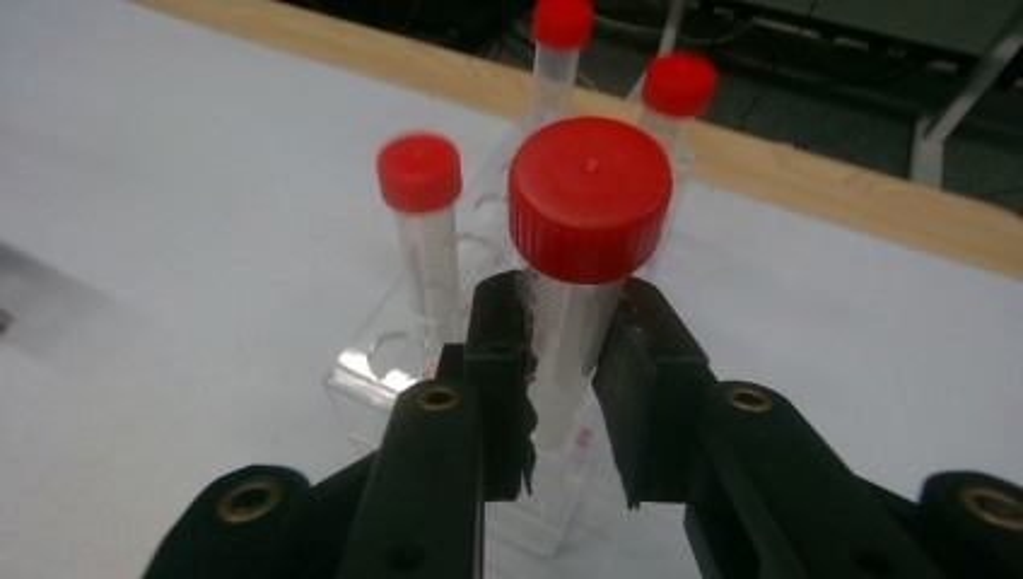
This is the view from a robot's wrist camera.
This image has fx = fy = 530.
Jaw opening for the red cap at <592, 170>? (in inches)
0.6 inches.

